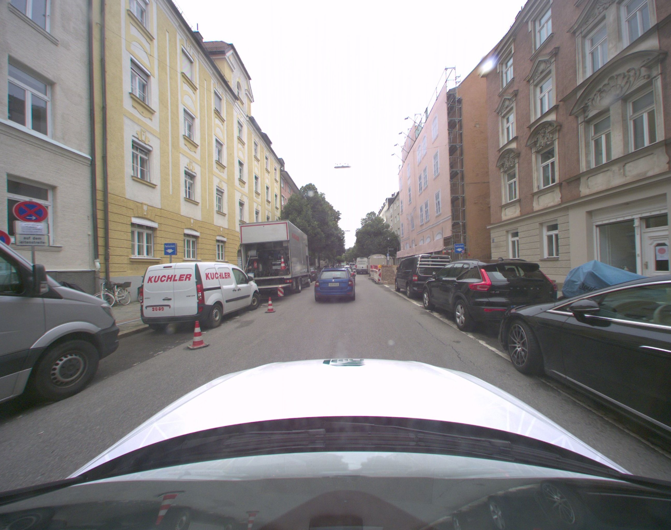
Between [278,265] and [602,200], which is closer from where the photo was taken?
[602,200]

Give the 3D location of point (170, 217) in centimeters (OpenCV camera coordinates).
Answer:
(-945, -251, 1398)

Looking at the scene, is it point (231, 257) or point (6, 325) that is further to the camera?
point (231, 257)

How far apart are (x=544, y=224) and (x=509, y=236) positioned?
268 centimetres

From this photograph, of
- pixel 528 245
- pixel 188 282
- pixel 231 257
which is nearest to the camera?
pixel 188 282

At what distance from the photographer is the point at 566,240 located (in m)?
10.9

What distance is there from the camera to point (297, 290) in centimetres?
1462

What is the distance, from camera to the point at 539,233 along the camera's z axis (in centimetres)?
1244

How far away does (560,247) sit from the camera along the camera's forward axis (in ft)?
36.5

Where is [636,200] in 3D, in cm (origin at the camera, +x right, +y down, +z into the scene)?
(975, -203, 825)

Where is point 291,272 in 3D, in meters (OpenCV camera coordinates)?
(-2.46, 0.46, 12.77)

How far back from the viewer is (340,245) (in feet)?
148

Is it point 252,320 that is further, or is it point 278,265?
point 278,265

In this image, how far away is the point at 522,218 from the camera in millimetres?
13560

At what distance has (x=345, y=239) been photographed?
148 ft

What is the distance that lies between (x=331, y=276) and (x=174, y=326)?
22.8ft

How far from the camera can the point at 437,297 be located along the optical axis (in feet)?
24.2

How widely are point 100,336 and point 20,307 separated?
1.07 meters

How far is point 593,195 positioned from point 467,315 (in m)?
8.65

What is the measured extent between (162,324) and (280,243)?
8.90m

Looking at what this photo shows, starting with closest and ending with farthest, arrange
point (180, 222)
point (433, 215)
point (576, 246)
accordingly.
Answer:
point (576, 246), point (180, 222), point (433, 215)

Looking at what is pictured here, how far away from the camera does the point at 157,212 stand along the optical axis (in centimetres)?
1313

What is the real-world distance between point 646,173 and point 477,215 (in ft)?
39.5
